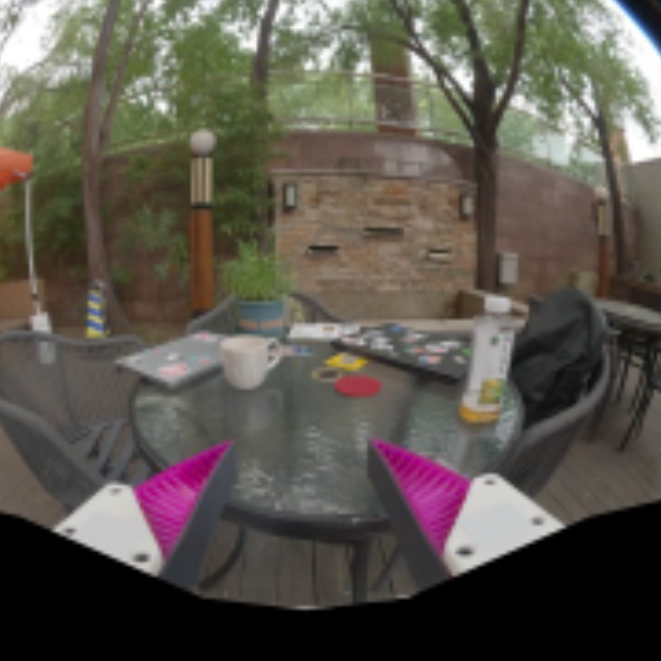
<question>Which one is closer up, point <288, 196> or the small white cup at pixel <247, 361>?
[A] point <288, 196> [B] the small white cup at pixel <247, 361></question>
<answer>[B]</answer>
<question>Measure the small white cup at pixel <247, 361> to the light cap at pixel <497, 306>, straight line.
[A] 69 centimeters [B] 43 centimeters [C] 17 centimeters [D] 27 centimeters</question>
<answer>[B]</answer>
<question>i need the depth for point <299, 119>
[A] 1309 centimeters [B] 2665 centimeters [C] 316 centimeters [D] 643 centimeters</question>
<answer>[C]</answer>
